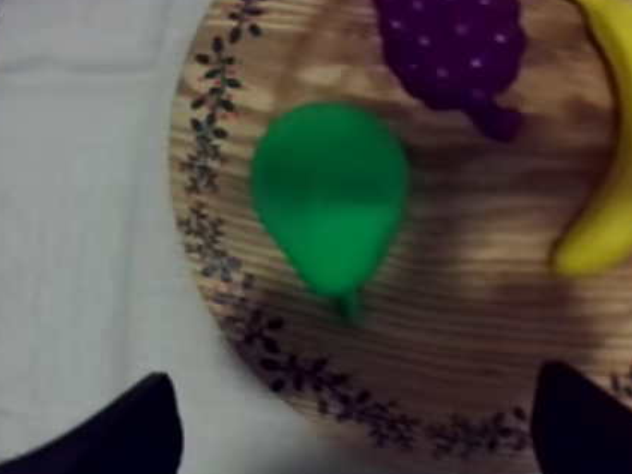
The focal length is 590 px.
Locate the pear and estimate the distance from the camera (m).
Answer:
(331, 194), 0.213 m

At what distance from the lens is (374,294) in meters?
0.256

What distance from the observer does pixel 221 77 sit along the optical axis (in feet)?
0.863

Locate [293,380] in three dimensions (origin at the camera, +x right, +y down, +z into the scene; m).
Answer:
(-0.010, 0.063, 0.252)

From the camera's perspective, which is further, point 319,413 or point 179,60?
point 179,60

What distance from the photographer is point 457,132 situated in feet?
0.845

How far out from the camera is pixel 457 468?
24.1cm

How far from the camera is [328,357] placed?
25.3cm

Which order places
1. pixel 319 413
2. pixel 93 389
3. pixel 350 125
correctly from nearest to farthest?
1. pixel 350 125
2. pixel 319 413
3. pixel 93 389

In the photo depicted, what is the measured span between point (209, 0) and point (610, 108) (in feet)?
0.668

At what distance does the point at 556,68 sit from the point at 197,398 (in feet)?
0.763

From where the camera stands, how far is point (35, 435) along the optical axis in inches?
10.80

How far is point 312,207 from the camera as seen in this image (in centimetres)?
21.4

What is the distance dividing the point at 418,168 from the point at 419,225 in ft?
0.085

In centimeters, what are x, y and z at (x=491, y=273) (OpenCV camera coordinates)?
(7.8, 1.6, 25.2)

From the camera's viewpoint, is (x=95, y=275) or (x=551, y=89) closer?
(x=551, y=89)

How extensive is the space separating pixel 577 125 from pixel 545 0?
65 mm

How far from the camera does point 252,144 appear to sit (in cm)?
26.2
